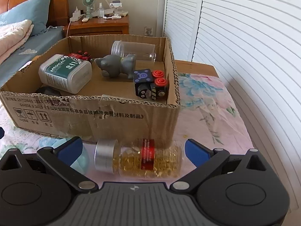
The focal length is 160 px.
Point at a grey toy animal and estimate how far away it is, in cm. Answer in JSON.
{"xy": [116, 65], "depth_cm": 28.2}
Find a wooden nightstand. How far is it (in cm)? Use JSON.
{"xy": [99, 26], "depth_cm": 99.4}
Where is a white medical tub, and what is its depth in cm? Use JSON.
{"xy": [66, 73], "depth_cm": 23.6}
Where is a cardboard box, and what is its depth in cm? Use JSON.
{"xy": [97, 113], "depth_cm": 16.7}
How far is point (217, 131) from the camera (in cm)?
22.0
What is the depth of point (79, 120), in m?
0.177
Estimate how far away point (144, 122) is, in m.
0.165
